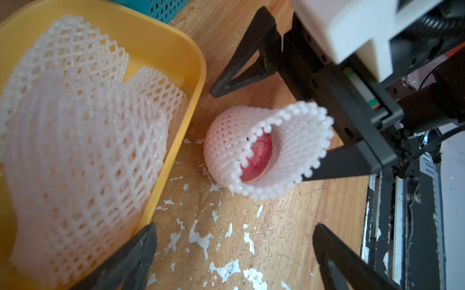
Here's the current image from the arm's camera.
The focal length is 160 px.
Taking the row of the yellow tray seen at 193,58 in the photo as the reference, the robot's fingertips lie below it.
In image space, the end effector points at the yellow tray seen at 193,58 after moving up.
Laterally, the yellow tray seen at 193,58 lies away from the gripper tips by 4.4 cm to the left.
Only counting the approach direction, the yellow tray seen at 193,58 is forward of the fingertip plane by 12.7 cm.
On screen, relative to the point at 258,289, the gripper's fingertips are higher.
